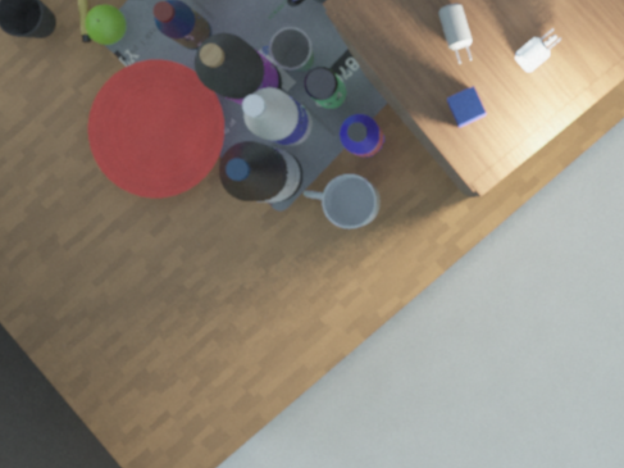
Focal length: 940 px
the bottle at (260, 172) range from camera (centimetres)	133
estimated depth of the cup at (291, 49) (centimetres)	159
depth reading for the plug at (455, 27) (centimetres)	100
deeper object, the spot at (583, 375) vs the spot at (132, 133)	spot at (583, 375)
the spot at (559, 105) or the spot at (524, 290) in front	spot at (559, 105)
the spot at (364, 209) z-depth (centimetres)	158
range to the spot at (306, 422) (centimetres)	233
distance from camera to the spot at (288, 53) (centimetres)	159
